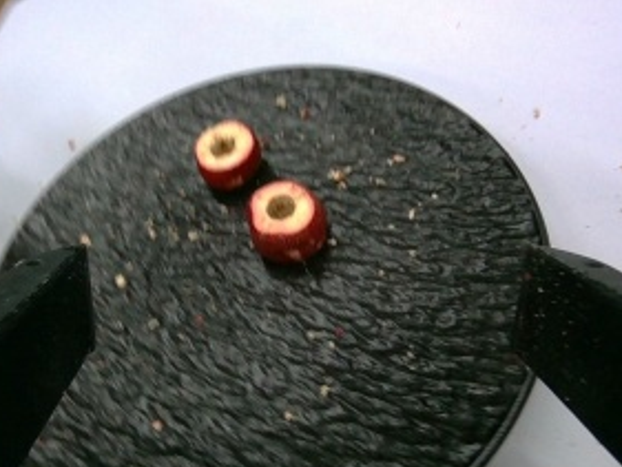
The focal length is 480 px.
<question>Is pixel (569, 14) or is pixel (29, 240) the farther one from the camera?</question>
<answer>pixel (569, 14)</answer>
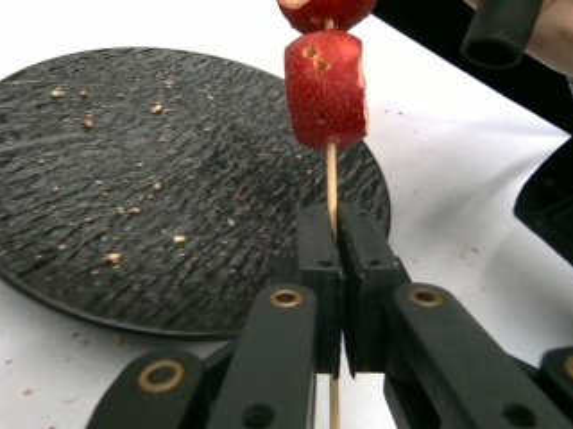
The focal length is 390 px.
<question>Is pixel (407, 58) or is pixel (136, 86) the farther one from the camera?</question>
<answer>pixel (407, 58)</answer>
